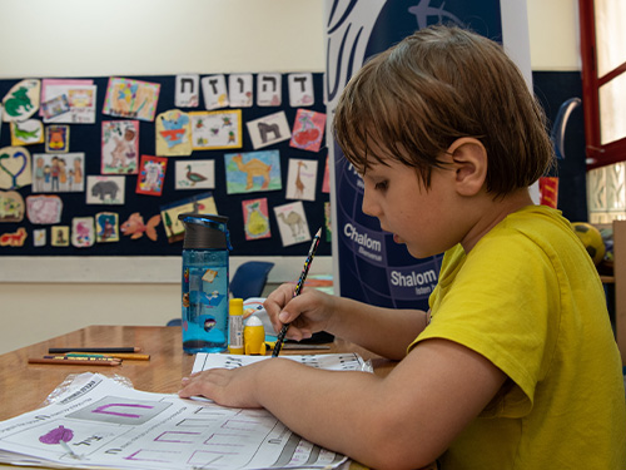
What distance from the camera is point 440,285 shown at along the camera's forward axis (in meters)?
0.79

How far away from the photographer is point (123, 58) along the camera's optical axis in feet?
10.8

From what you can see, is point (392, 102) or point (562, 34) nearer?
point (392, 102)

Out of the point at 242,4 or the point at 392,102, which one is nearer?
the point at 392,102

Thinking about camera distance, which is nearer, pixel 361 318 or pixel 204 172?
pixel 361 318

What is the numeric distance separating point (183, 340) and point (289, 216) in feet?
7.12

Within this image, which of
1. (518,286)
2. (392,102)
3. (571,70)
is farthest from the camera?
(571,70)

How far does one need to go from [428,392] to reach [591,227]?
2.17 m

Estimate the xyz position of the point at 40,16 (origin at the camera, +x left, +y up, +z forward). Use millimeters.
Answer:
(1556, 1252, 3366)

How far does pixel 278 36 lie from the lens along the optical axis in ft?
10.5

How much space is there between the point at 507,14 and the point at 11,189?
298 cm

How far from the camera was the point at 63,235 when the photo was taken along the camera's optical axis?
330 cm

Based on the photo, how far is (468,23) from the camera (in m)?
1.27

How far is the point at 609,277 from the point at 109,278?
2.58 metres

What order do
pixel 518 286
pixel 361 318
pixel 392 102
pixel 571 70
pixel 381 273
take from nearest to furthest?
1. pixel 518 286
2. pixel 392 102
3. pixel 361 318
4. pixel 381 273
5. pixel 571 70

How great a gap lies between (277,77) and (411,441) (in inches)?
115

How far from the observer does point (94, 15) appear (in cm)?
333

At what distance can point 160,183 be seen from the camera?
3234mm

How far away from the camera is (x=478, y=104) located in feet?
1.96

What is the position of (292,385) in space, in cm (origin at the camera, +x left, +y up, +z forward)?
(2, -15, 58)

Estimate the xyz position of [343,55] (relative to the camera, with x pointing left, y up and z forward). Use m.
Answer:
(-0.08, 0.44, 1.38)

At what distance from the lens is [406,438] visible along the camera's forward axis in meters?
0.47

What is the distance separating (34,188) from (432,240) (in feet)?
10.4
